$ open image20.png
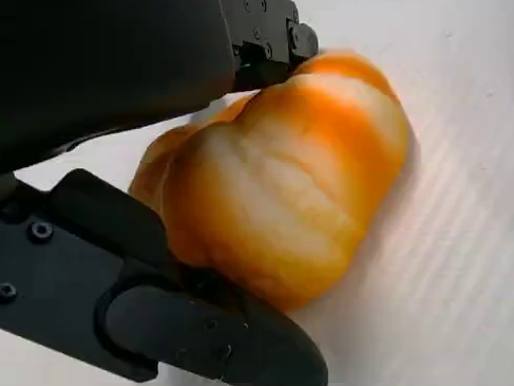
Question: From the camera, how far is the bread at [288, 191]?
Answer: 11.1 centimetres

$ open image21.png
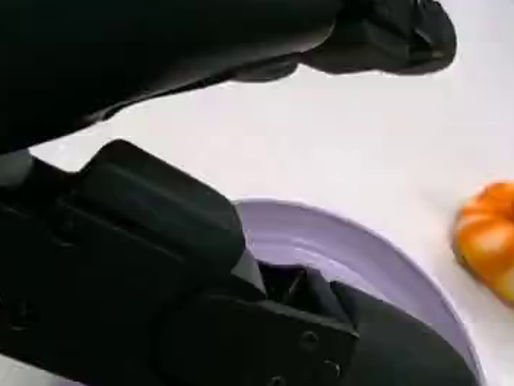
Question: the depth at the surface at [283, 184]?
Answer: 36.3 centimetres

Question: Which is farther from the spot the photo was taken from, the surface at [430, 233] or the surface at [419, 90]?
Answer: The surface at [419, 90]

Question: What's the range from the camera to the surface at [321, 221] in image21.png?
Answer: 30.5 centimetres

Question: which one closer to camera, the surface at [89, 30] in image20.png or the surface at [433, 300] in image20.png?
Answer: The surface at [89, 30] in image20.png

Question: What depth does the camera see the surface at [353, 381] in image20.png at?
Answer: 11.8 centimetres

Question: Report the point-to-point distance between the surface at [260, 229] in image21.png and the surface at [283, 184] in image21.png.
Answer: 6.7 centimetres

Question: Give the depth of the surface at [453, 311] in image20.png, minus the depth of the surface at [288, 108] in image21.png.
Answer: -29.6 centimetres

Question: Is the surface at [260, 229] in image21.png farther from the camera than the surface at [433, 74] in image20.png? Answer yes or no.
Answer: Yes

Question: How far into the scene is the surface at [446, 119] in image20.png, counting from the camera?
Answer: 13.9 centimetres

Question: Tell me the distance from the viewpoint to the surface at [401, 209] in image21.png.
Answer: 36.7 centimetres

